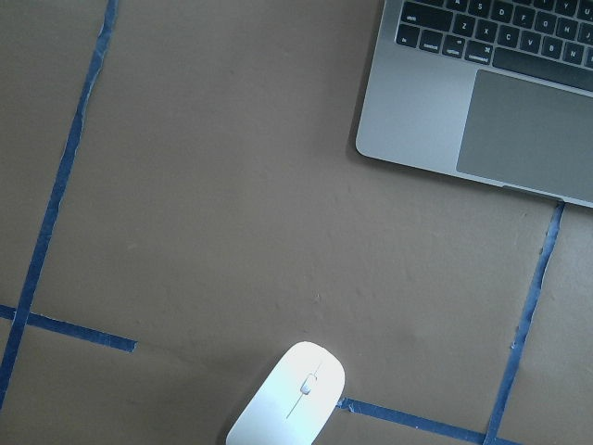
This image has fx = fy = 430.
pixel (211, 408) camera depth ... 0.348 meters
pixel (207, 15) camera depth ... 0.343 meters
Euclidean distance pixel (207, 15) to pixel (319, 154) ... 0.142 meters
